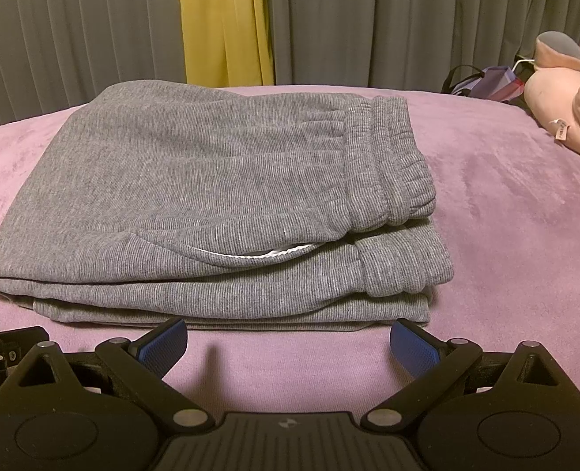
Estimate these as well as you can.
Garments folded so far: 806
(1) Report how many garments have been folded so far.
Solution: 806 garments
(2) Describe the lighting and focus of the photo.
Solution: Bright, even light and sharp focus
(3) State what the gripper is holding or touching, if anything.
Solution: The gripper does not appear to be holding anything.
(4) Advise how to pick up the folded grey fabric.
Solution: Pinch through all the layers at a folded edge and lift slowly so it stays folded.
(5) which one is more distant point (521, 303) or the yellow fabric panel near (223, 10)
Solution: the yellow fabric panel near (223, 10)
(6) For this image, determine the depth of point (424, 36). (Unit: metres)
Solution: 0.941 m
